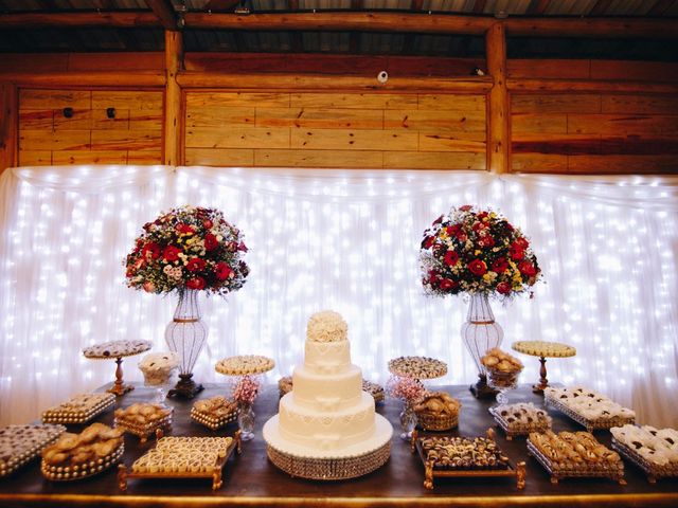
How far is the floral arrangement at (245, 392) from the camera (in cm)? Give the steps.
Opposite edges: (245, 375), (245, 404)
True span ≈ 14.5 cm
Span in the image = 404 - 375 = 29 px
Focal length ≈ 390 px
Depth = focal length × true span / span in the image = 390 × 14.5 / 29 = 195.0 cm
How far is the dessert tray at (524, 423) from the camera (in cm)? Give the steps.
Opposite edges: (497, 424), (547, 411)
True span ≈ 26.6 cm
Span in the image = √((547 - 497)² + (424 - 411)²) = 52 px
Depth = focal length × true span / span in the image = 390 × 26.6 / 52 = 199.5 cm
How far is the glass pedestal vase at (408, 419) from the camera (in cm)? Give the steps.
Opposite edges: (407, 399), (407, 439)
True span ≈ 20.6 cm
Span in the image = 439 - 399 = 40 px
Depth = focal length × true span / span in the image = 390 × 20.6 / 40 = 200.9 cm
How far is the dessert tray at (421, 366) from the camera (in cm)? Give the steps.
Opposite edges: (388, 368), (447, 368)
True span ≈ 36.0 cm
Span in the image = 447 - 388 = 59 px
Depth = focal length × true span / span in the image = 390 × 36.0 / 59 = 238.0 cm
